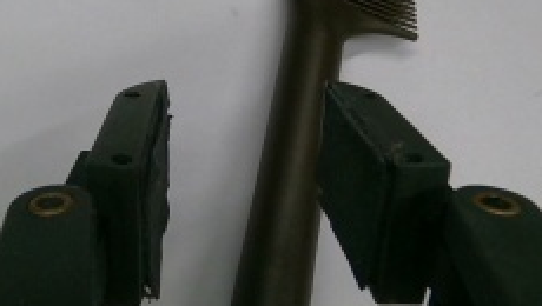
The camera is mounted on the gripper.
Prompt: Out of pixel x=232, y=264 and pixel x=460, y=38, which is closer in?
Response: Pixel x=232, y=264

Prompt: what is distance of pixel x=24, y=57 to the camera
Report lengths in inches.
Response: Approx. 5.7 inches

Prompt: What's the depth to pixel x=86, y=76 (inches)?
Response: Approx. 5.8 inches

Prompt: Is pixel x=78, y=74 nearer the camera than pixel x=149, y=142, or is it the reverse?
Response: Pixel x=149, y=142

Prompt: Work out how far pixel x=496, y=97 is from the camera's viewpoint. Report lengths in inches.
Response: Approx. 7.3 inches

